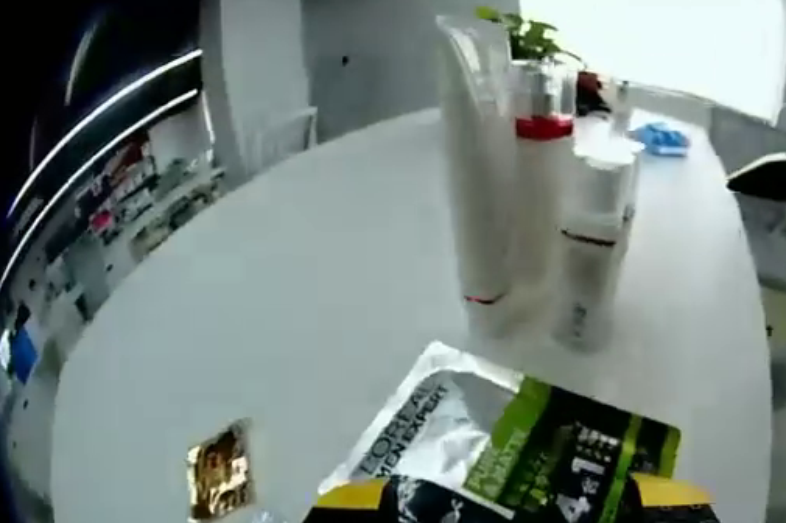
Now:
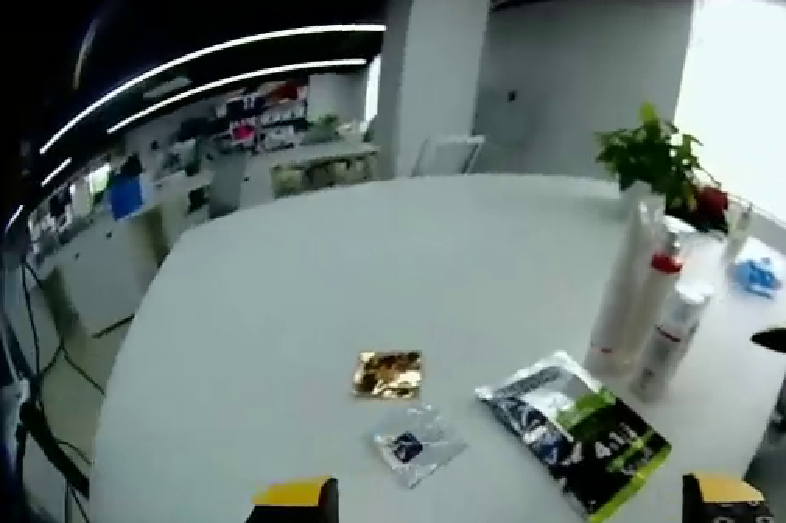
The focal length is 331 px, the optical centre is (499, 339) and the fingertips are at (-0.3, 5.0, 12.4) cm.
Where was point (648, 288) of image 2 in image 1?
[524, 175]
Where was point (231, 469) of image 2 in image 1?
out of view
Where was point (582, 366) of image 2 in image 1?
[474, 351]
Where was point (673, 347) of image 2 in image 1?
[603, 256]
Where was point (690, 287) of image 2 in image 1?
[599, 149]
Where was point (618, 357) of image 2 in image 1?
[516, 297]
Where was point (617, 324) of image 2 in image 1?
[491, 251]
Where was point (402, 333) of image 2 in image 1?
[234, 400]
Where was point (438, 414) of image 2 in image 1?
[282, 522]
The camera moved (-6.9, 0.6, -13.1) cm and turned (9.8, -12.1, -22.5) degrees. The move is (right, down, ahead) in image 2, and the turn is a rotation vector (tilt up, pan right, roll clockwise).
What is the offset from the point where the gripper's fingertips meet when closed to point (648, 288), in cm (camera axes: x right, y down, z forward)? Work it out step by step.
Match in image 1: (524, 175)
Lens distortion: too large to triangulate
Depth by eye ≈ 29.4 cm
Right of the camera ≈ 14.4 cm
Down from the camera ≈ -4.9 cm
Offset = (right, down, depth) - fingertips = (14.4, -4.9, 29.4) - (-0.3, 5.0, 12.4) = (14.7, -9.9, 17.0) cm
Between the fingers? no
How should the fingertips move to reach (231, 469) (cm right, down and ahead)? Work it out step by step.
Match in image 1: out of view, so can't triangulate
Depth by eye ≈ 18.8 cm
Right of the camera ≈ -22.2 cm
Down from the camera ≈ 10.7 cm
Offset = (right, down, depth) - fingertips = (-22.2, 10.7, 18.8) - (-0.3, 5.0, 12.4) = (-21.9, 5.7, 6.4) cm
Between the fingers? no
